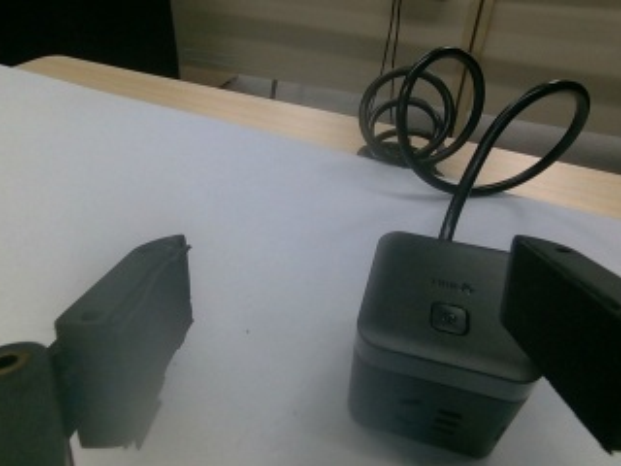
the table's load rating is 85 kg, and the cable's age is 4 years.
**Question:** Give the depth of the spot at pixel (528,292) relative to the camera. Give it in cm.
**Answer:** 9.0 cm

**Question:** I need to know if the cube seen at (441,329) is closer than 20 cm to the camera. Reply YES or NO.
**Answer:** YES

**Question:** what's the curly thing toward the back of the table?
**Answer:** it's a coiled black cable.

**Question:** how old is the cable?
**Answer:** 4 years

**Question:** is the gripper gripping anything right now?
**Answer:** no, its jaws are open and nothing is gripped between them.

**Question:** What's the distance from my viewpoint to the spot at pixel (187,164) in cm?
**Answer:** 32.3 cm

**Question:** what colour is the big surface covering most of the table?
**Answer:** it's white, with a slightly bluish grey tint.

